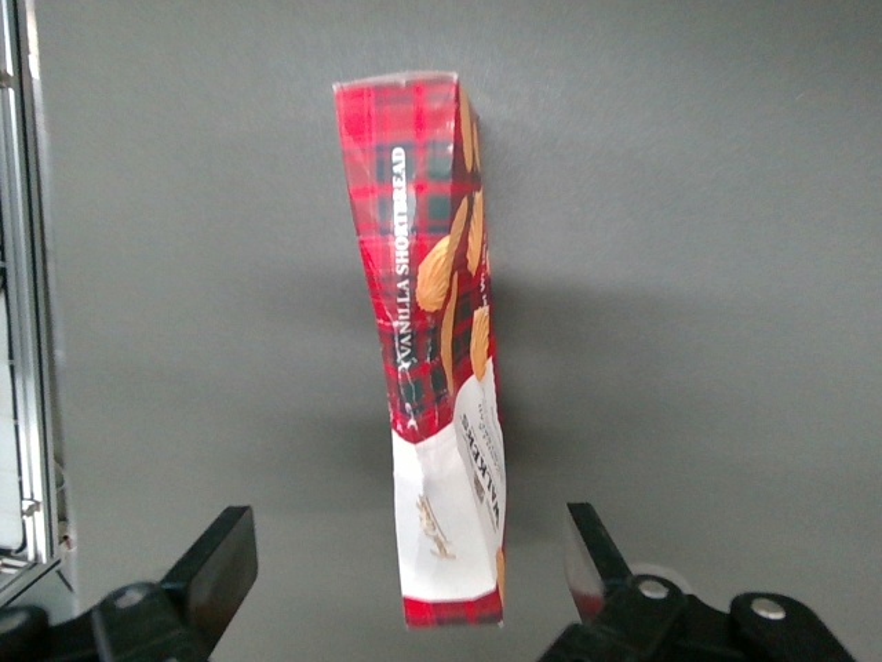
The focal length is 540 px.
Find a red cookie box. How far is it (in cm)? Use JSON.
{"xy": [434, 345], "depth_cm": 19.1}
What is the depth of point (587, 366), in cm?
29.2
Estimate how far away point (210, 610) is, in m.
0.120
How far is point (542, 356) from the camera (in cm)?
29.3
